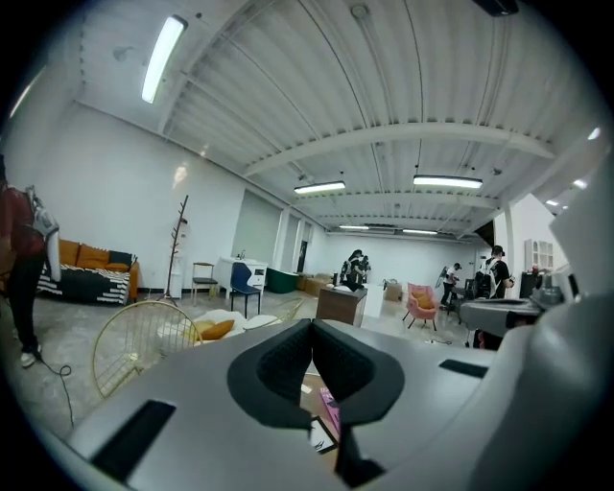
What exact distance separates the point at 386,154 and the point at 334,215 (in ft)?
10.22

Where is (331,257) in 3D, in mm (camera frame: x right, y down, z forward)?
(840, 412, 5352)

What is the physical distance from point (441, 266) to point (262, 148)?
6318 mm

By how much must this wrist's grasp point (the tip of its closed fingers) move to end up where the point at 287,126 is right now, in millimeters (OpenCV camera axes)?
(-328, -1840, 1660)

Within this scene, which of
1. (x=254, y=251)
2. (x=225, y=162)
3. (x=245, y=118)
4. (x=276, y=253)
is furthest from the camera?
(x=276, y=253)

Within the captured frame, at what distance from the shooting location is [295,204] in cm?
450.4

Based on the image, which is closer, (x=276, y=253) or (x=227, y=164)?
(x=227, y=164)

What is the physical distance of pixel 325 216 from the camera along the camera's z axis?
5174 mm

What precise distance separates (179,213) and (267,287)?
110.24 inches

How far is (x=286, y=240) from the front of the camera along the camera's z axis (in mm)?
4828

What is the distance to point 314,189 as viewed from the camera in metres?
2.98

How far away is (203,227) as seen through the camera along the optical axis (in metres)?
2.58

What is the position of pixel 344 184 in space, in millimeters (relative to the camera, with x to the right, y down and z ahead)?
(691, -1195, 2621)

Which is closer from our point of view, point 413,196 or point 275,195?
point 413,196

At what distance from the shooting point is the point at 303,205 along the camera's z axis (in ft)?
14.92

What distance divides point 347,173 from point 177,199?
3.36m

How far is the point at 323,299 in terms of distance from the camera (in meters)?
1.68

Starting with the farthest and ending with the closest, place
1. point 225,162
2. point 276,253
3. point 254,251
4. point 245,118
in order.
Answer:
point 276,253
point 254,251
point 225,162
point 245,118

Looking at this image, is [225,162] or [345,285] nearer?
[345,285]

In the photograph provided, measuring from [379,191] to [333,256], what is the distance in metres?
2.86

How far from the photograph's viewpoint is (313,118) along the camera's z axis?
1591mm

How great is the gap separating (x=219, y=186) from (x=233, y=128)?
1.34 metres

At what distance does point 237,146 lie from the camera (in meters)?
2.27

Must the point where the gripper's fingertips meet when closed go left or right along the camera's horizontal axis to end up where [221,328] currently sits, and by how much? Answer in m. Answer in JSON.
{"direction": "left", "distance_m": 0.796}

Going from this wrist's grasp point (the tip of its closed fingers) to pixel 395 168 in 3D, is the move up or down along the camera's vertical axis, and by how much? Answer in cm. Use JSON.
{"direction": "up", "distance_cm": 148.6}

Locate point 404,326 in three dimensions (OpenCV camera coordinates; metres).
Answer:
(1.924, 1.619, 2.397)

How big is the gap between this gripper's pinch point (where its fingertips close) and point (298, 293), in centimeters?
430.7
